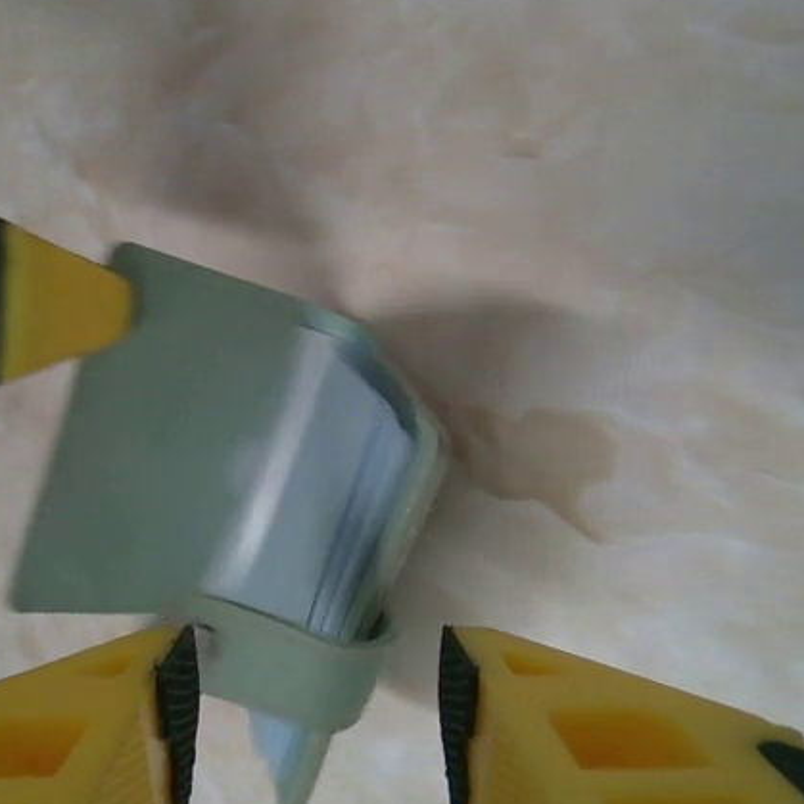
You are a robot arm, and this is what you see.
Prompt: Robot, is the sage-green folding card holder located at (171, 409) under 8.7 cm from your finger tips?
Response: No.

